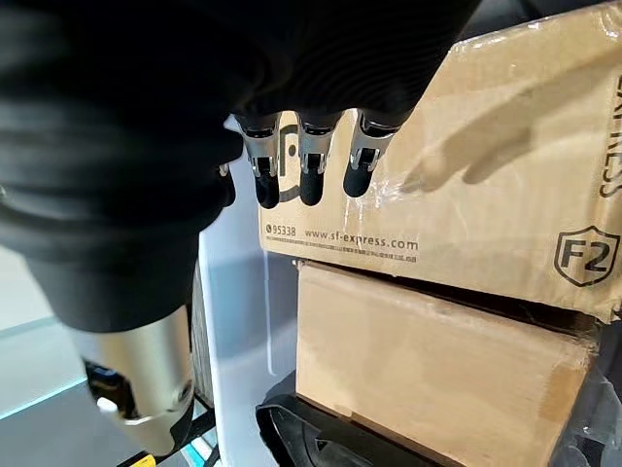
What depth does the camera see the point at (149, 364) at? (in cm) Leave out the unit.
7
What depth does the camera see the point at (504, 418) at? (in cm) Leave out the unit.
22
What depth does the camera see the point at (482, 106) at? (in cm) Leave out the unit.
19
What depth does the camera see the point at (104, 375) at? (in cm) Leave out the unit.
7
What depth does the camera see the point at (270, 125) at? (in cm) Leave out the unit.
12
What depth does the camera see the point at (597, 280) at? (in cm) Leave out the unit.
17
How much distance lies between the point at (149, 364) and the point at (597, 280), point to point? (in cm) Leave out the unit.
23
